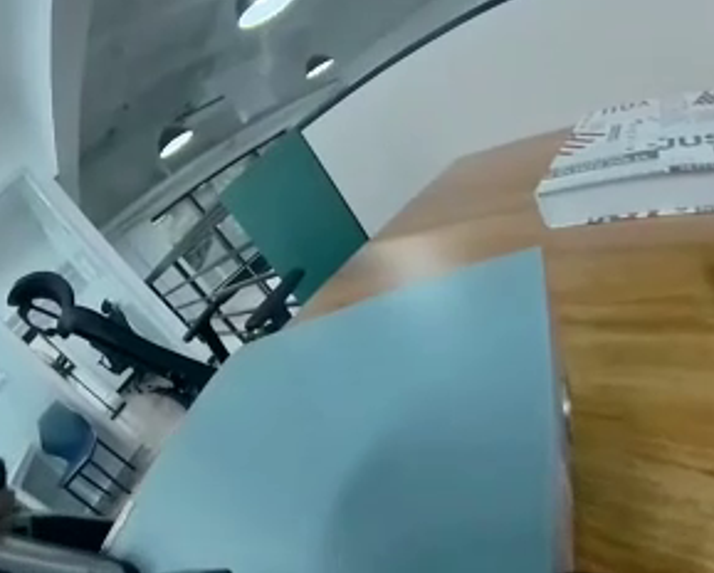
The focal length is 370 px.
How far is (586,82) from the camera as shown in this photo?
0.490 m

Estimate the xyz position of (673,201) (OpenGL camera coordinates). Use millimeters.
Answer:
(229, 77, -229)

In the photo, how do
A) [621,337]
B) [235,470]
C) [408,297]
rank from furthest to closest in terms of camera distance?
[621,337] → [408,297] → [235,470]

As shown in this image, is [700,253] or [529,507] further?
[700,253]

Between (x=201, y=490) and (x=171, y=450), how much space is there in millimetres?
42

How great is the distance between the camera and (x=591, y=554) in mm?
92

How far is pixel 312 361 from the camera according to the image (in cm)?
14.8

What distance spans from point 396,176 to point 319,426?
2.572 ft

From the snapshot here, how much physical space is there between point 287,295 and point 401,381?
38.24 inches

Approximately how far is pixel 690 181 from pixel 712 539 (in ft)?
0.811

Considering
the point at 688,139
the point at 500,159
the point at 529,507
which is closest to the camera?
the point at 529,507

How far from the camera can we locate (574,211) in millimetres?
286

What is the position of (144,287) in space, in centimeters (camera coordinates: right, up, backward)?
(-190.7, 6.0, -321.4)

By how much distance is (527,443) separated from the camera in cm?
8.2

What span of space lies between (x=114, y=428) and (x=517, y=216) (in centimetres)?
350.3

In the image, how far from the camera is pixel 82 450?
2.371 m

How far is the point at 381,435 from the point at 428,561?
0.133 ft

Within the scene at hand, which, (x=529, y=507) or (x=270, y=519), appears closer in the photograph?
(x=529, y=507)

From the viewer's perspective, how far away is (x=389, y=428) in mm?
102

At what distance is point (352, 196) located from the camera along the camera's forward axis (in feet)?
3.185

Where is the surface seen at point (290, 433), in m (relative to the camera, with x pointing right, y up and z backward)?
(-0.024, -0.050, -0.121)

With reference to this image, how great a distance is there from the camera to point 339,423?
11.3 cm
